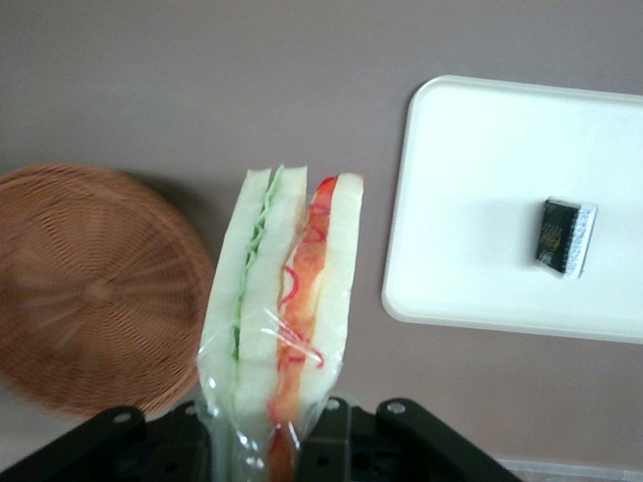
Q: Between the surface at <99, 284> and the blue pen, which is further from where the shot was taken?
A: The camera can't see the blue pen from here.
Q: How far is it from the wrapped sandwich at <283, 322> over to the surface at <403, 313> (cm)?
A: Looks like 36.8 cm.
